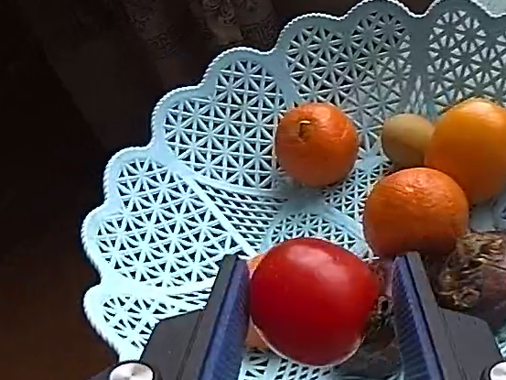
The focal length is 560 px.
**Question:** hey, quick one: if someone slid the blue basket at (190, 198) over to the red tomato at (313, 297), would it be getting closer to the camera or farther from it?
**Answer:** Closer

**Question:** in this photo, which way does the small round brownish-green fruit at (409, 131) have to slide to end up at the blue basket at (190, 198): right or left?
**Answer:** Left

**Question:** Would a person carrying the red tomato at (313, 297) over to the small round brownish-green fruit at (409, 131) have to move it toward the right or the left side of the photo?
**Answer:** Right

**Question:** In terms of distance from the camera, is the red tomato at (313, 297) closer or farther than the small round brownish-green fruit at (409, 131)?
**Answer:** Closer

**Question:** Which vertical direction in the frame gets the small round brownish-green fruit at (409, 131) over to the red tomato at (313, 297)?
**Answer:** Down

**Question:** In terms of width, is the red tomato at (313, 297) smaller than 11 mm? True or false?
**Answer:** False

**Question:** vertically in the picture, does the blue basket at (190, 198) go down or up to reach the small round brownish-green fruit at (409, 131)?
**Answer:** Up

